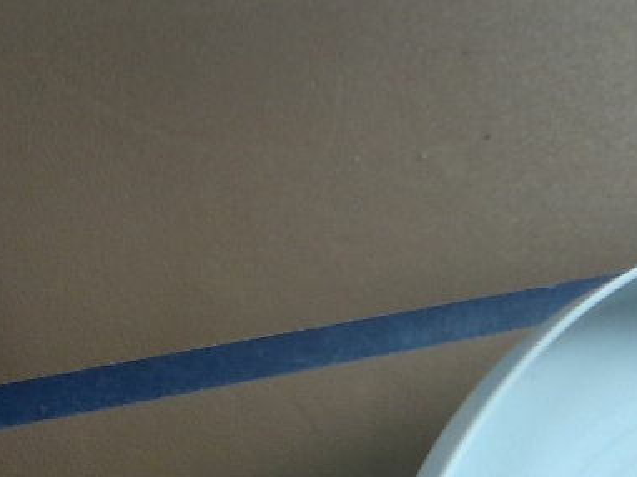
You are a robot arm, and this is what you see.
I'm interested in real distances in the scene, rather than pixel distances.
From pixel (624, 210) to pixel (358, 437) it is 94 millimetres.
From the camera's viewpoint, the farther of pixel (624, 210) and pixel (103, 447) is pixel (624, 210).
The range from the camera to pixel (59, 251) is 181 millimetres.
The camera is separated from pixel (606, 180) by 211 millimetres.
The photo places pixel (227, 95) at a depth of 191 millimetres.
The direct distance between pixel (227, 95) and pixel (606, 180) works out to 102 millimetres.
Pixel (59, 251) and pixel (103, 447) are 48 millimetres apart.
